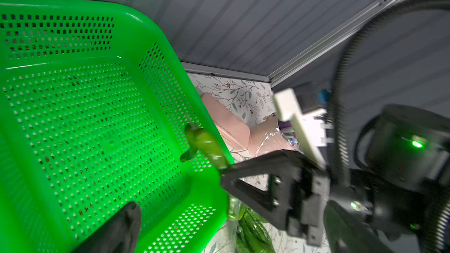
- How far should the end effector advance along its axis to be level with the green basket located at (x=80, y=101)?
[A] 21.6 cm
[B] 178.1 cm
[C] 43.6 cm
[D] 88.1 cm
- A
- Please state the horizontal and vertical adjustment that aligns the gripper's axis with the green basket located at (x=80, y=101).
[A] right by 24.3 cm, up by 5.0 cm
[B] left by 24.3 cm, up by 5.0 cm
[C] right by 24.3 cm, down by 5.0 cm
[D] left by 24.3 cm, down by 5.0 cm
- D
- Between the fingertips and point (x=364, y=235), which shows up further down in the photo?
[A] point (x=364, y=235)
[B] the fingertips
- A
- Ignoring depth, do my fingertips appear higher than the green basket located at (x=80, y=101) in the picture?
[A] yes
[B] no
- B
